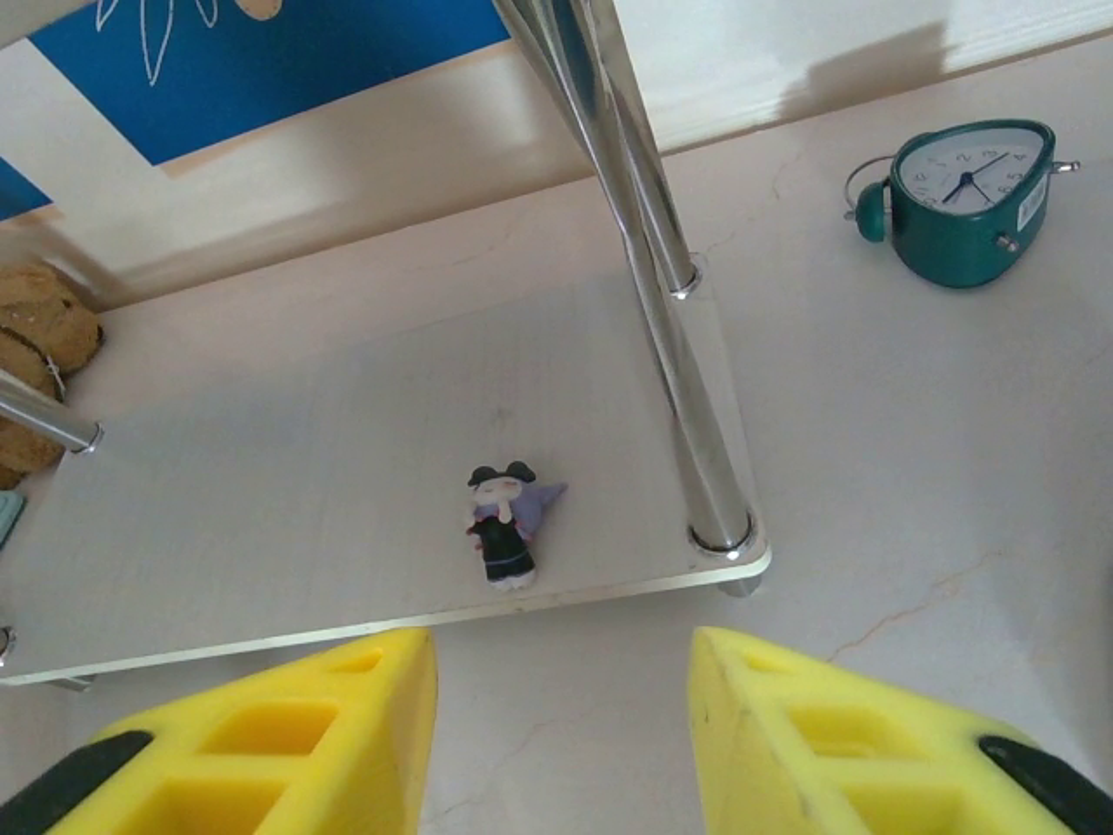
Set the gripper width for the teal alarm clock: how wide is it? (in cm)
9.1cm
Please identify which of the dark figurine and the metal leg near <569, 39> is nearest the camera.
the metal leg
